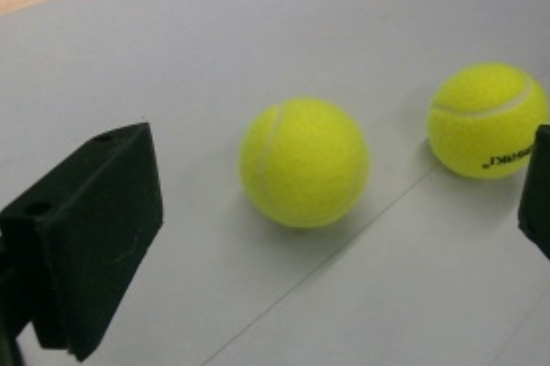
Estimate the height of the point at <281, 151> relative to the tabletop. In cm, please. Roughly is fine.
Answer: It's 6 cm up.
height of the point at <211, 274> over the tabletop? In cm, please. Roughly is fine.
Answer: It's 0 cm up.
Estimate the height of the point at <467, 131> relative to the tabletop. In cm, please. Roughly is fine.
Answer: It's 4 cm up.
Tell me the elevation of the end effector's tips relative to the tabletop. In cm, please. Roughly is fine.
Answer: The tips are 13 cm up.
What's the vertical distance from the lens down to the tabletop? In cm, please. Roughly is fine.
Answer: The camera is at 21 cm.
